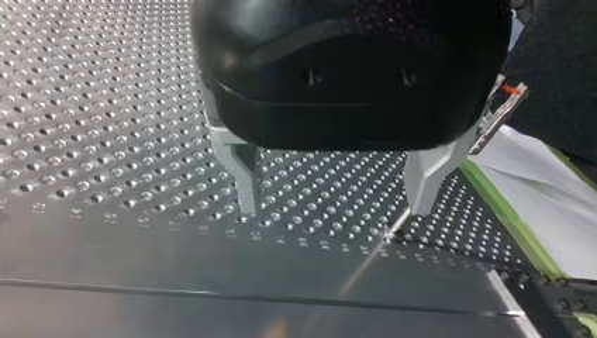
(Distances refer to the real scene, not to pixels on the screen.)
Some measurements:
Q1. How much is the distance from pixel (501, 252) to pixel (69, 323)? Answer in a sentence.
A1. The distance is about 41.7 centimetres.

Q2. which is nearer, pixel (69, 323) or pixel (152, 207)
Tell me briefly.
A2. Pixel (69, 323).

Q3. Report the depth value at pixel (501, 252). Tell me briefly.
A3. Roughly 46.6 centimetres from the viewpoint.

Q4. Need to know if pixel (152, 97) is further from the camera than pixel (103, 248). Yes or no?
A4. yes

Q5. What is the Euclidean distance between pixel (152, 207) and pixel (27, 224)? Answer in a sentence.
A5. I'd say 7.4 centimetres.

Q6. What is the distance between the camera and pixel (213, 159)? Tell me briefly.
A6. Depth: 36.7 centimetres.

